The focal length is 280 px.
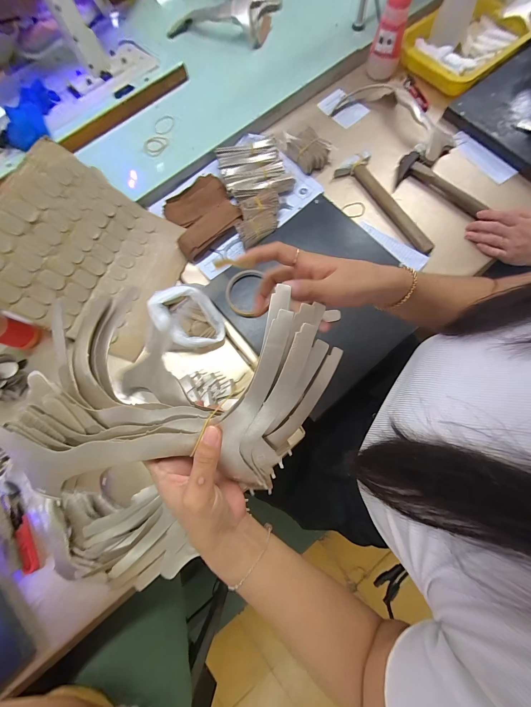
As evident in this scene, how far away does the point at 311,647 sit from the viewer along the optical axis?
0.806ft

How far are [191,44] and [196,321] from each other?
2.246 feet

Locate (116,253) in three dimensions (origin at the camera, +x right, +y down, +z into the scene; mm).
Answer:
(-277, -186, 512)

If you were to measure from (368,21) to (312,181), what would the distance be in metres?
0.414

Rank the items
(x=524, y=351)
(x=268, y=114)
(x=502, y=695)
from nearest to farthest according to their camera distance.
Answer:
(x=502, y=695)
(x=524, y=351)
(x=268, y=114)

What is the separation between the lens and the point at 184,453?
0.830 ft

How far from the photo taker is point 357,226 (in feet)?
1.721

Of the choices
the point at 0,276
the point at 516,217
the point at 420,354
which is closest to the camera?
the point at 420,354

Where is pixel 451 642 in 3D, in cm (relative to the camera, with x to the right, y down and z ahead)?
(10.1, 15.6, 15.0)

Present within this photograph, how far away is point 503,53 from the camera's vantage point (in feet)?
1.954

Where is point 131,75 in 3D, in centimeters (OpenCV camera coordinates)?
(-29.6, -61.3, 60.9)

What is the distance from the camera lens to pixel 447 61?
1.898ft

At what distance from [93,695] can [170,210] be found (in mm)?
847

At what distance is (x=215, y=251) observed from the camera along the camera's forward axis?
1.781 ft

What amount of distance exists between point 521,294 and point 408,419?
0.131m

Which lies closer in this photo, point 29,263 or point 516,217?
point 29,263

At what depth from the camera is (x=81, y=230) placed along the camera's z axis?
481mm

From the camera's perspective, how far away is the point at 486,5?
60.8cm

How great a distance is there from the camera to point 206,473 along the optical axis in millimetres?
229

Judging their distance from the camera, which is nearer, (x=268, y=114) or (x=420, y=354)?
(x=420, y=354)

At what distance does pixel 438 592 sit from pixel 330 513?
0.339 m

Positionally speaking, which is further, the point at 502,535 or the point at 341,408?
the point at 341,408

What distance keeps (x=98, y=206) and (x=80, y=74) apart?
0.378m
